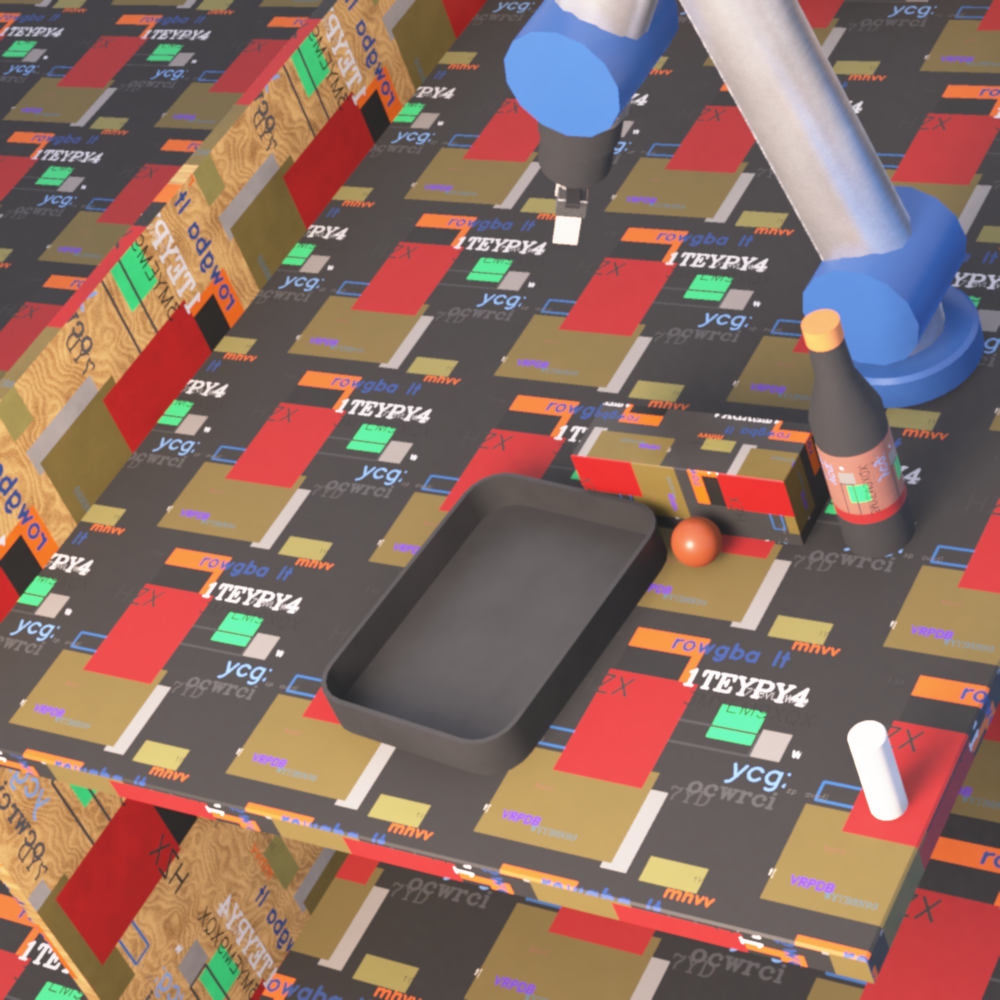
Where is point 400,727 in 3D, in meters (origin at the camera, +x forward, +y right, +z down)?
(1.903, -0.081, 0.185)

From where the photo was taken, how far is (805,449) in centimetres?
193.8

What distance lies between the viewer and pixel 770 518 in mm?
1951

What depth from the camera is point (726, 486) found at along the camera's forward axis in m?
1.947

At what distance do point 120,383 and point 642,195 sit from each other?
56.3 cm

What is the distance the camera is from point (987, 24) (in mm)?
2425

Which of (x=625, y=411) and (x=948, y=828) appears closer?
(x=625, y=411)

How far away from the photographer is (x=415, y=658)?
2.000m

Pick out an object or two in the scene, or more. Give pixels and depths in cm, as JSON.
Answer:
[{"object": "cylinder", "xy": [878, 770], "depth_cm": 168.7}, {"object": "ball", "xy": [696, 541], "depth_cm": 194.9}]

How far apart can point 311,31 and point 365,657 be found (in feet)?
2.671

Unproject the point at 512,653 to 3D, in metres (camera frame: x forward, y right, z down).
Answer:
(1.968, 0.011, 0.129)

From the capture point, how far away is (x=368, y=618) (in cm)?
200.0

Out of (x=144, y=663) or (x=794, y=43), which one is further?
(x=144, y=663)

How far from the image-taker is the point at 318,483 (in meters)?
2.219

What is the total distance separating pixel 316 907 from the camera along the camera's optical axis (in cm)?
270.9

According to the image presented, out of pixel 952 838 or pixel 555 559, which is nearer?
pixel 555 559

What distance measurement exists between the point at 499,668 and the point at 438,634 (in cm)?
7.9

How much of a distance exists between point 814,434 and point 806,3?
863 mm
